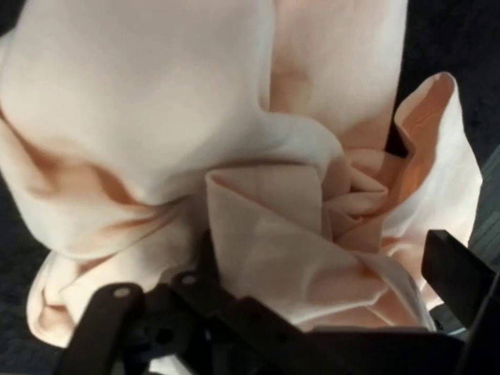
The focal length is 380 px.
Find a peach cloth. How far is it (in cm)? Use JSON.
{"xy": [210, 125], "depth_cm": 12.4}
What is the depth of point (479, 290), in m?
0.124
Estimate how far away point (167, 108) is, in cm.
12.1
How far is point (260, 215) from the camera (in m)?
0.136
